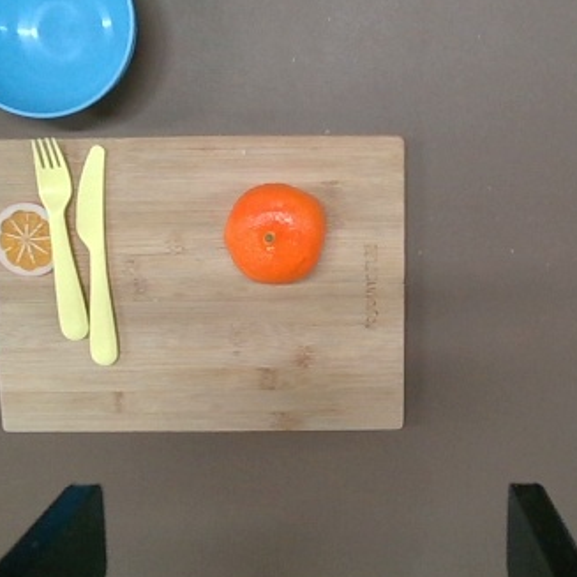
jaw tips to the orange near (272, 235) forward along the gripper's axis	32.2 cm.
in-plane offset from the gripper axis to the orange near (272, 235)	Left by 4.6 cm, up by 3.8 cm.
